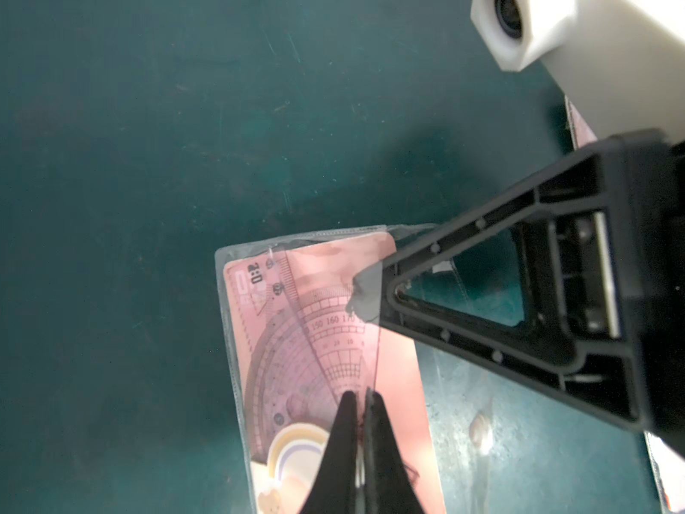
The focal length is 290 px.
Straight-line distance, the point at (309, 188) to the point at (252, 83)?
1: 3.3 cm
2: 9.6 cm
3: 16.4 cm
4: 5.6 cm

4

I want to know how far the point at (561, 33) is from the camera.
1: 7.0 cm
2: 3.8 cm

1

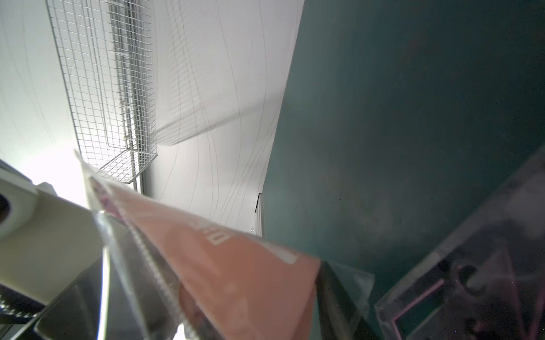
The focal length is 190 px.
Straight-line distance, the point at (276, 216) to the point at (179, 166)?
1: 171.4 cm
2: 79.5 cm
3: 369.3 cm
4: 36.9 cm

4

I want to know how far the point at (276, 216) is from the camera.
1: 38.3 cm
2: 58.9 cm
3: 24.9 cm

1

